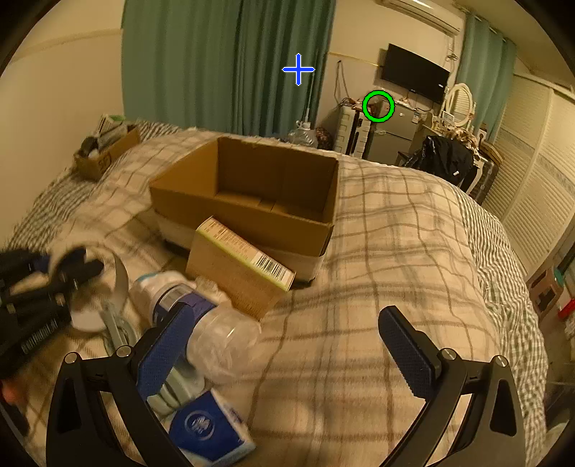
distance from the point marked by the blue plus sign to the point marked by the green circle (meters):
0.918
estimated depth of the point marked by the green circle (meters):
1.619
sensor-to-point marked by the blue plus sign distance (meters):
1.785
